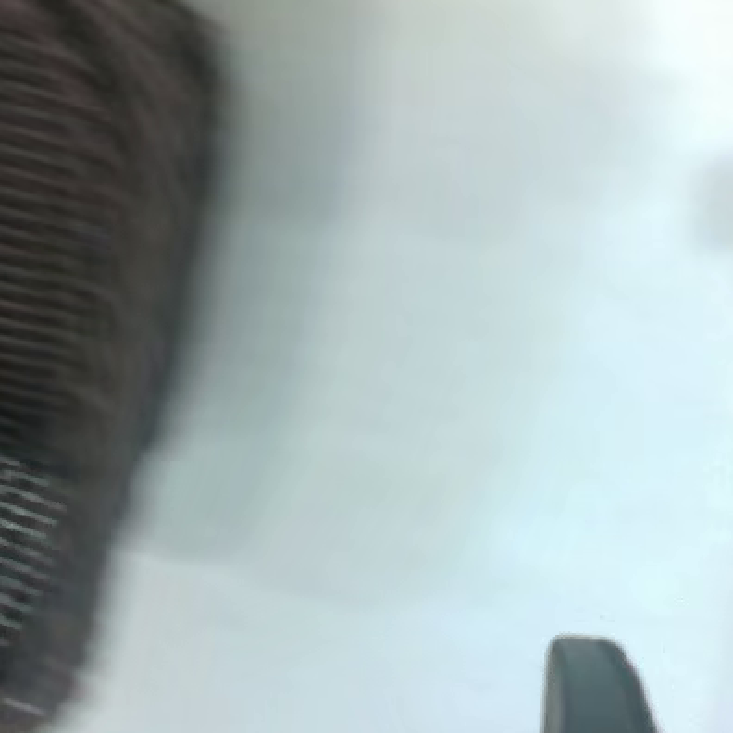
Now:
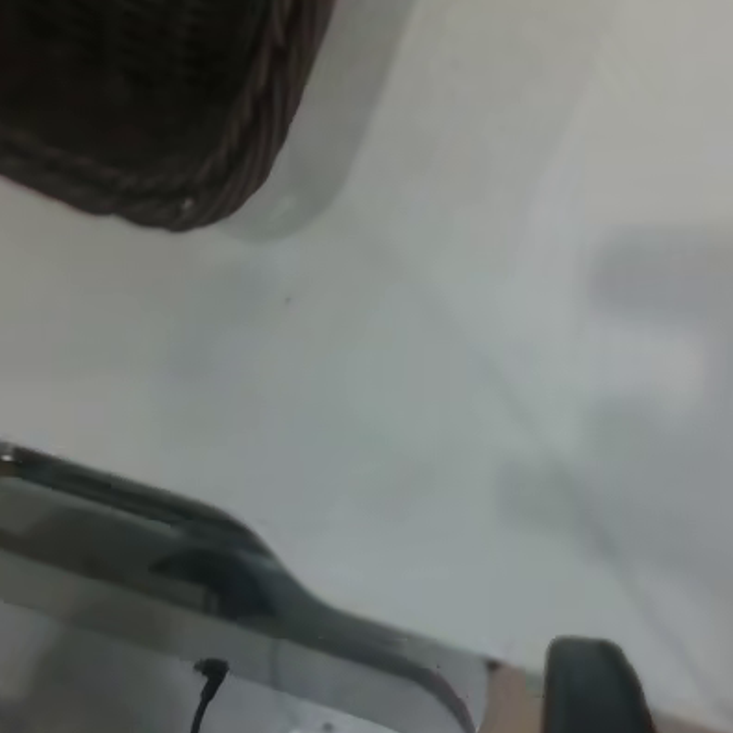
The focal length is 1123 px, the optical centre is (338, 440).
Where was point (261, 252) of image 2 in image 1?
[207, 575]
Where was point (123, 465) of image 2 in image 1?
out of view
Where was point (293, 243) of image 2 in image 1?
[238, 567]
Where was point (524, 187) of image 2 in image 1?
[482, 521]
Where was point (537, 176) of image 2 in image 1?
[495, 510]
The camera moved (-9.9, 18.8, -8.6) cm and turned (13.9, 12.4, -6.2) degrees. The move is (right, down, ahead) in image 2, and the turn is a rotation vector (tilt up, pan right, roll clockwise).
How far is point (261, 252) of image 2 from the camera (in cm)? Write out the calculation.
Same point in image 1: (207, 575)
Lens distortion: small
Without the rotation = (207, 575) rotated by (-13.9, -12.4, 6.2) degrees = (-99, 850)
Shift in y = 850 - 252 = 598 px
Pixels from centre = 850 - 440 = 410 px
Depth = (focal length · move down - pixels from centre · move ahead) / shift = (1123 · 18.8 - 410 · (-8.6)) / 598 = (21112.4 - (-3526)) / 598 = 24638.4 / 598 = 41.2 cm
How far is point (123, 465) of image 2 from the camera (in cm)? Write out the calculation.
Same point in image 1: out of view, so can't triangulate
Depth by eye ≈ 43.5 cm
